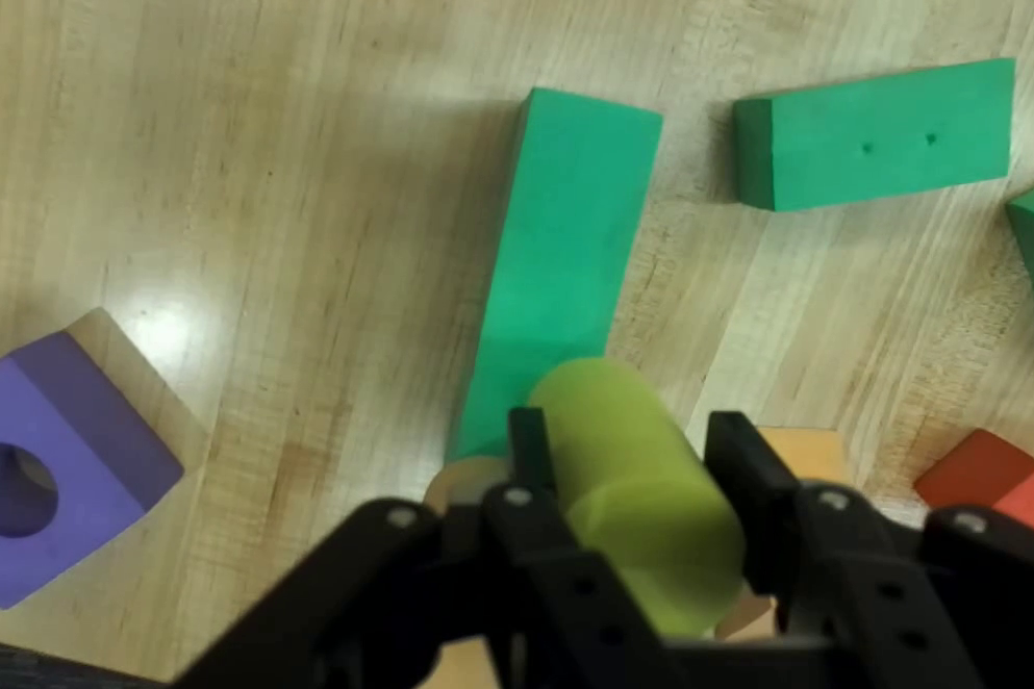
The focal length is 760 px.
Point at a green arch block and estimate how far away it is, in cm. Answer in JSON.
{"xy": [558, 238], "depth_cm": 21.5}
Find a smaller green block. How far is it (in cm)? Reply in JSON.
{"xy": [887, 135], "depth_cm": 24.4}
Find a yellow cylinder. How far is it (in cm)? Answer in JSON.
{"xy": [623, 459], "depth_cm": 14.8}
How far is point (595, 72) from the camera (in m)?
0.275
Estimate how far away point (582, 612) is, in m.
0.090
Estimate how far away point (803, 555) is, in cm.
11.6
